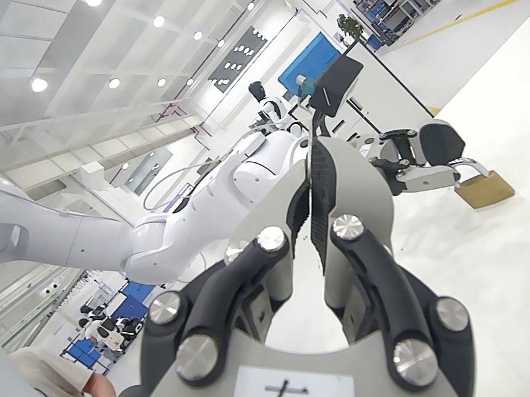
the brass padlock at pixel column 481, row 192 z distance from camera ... 0.293 m
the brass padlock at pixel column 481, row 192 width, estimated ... 0.043 m
